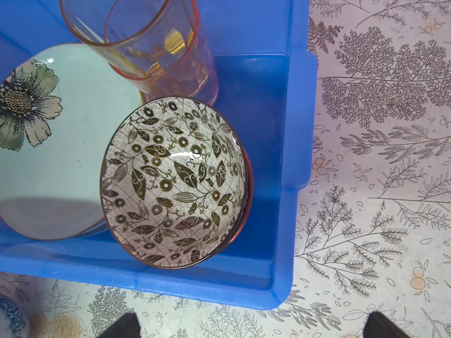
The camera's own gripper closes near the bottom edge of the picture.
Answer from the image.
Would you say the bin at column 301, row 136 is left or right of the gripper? right
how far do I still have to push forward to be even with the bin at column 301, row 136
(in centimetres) about 9.7 centimetres
